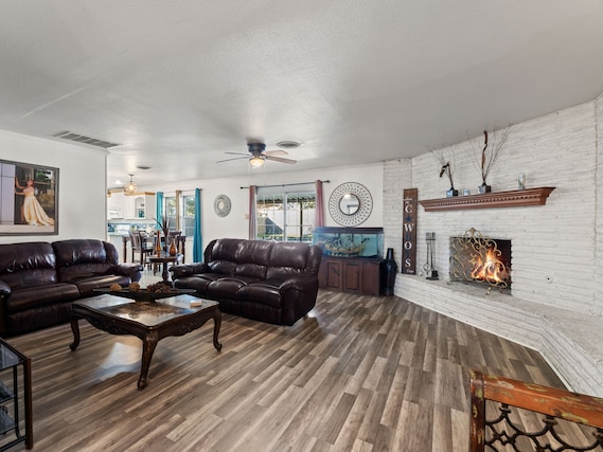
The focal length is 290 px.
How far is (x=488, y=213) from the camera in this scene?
393cm

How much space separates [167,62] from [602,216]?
3.97 metres

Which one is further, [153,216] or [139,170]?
[153,216]

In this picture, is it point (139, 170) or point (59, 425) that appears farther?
point (139, 170)

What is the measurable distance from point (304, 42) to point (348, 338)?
110 inches

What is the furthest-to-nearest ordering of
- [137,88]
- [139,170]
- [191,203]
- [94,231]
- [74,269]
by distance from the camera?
[191,203]
[139,170]
[94,231]
[74,269]
[137,88]

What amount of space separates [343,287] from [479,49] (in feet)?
13.4

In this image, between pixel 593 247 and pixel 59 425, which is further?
pixel 593 247

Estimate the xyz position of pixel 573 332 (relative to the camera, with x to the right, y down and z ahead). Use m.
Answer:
(2.23, 0.88, 2.54)

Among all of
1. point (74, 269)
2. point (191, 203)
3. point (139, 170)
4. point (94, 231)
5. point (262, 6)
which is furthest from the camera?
point (191, 203)

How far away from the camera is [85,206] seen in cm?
454

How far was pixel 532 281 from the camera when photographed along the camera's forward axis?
11.3 ft

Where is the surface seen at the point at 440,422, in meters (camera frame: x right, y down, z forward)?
(0.87, 1.24, 1.90)

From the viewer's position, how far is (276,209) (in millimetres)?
7008

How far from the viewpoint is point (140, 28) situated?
171cm

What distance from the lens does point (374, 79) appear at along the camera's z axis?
2.40 m

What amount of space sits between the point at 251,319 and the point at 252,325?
0.16 m

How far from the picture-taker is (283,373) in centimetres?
244

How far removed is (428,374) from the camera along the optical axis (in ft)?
8.22

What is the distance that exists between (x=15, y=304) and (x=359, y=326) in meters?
3.73

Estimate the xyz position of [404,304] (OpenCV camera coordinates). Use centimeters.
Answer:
(158, 122, 465)

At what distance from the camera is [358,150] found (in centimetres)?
479

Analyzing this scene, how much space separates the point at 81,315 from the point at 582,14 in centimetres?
420
